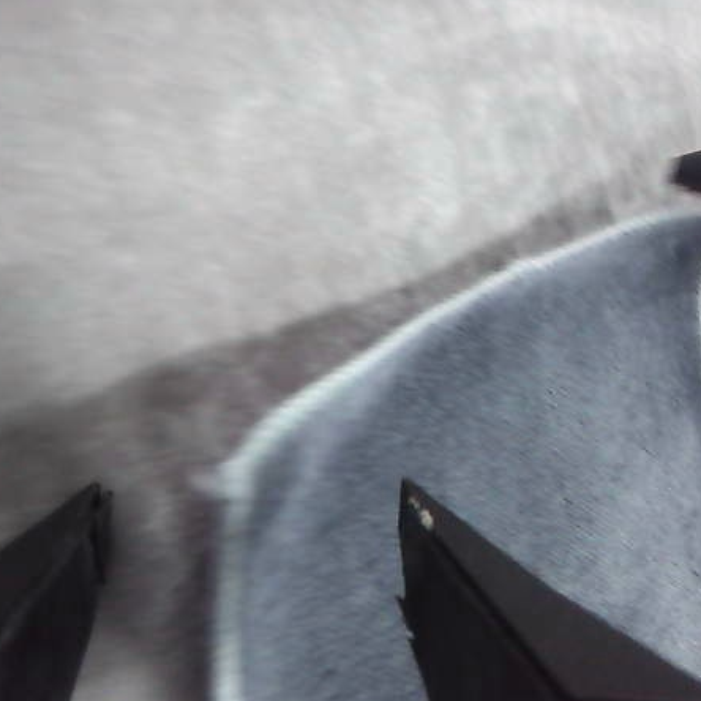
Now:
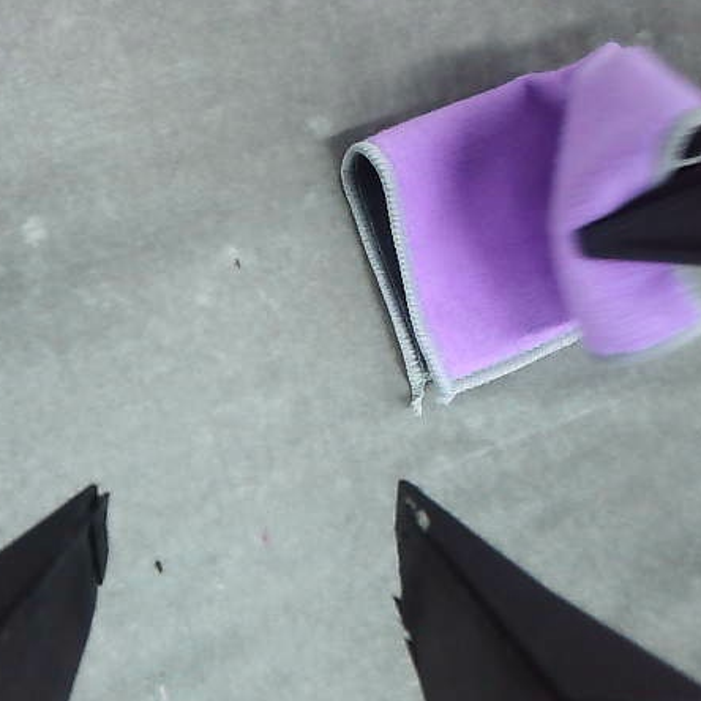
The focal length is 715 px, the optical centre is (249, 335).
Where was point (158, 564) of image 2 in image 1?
out of view
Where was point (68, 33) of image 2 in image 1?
out of view
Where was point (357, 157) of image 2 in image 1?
out of view
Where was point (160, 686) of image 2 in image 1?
out of view
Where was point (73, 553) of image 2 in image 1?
on the gripper
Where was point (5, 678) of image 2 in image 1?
on the gripper
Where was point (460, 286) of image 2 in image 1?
out of view
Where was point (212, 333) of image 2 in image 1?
out of view
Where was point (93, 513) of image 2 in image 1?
on the gripper
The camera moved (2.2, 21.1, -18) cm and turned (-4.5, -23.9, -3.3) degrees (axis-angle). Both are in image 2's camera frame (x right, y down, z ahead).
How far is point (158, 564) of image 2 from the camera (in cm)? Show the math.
In image 1: out of view, so can't triangulate
Depth by eye ≈ 28.3 cm
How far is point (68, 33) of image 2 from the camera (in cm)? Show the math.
In image 1: out of view, so can't triangulate
Depth by eye ≈ 28.6 cm
